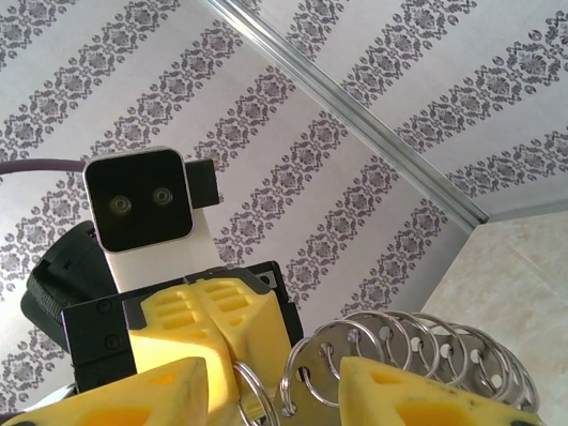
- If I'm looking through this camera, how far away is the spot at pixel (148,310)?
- ~15.0 cm.
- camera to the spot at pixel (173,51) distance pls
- ~79.0 cm.
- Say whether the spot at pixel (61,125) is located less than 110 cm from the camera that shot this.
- Yep.
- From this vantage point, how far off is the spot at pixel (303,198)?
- ~80.7 cm.
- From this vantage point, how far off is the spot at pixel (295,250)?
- ~79.1 cm.
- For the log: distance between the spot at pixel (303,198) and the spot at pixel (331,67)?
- ~24.8 cm.
